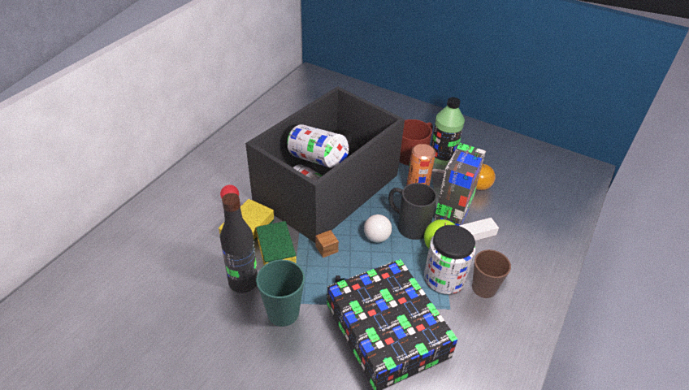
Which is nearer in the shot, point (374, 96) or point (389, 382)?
point (389, 382)

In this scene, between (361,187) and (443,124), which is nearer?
(361,187)

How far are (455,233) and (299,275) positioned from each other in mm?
309

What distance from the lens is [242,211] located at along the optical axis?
119.7cm

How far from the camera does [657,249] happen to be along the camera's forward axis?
2284 mm

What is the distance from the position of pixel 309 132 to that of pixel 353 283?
1.126 ft

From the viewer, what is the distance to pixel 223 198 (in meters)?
0.94

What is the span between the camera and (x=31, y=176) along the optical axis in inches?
40.41

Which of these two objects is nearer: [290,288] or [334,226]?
[290,288]

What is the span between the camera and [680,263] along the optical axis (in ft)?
7.33

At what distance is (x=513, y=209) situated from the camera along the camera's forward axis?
1279mm

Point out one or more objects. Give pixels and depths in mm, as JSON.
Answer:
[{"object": "box", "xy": [459, 184], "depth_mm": 1140}, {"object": "block", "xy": [482, 228], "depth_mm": 1196}, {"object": "can", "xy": [421, 164], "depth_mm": 1208}]

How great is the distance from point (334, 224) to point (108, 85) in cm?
54.8

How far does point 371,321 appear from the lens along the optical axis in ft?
3.18

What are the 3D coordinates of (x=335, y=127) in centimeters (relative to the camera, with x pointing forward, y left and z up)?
(138.5, 2.4, 17.2)

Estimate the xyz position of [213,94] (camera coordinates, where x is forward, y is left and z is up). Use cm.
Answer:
(141.6, 34.0, 26.0)

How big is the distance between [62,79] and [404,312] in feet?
2.49

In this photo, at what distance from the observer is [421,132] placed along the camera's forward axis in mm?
1402
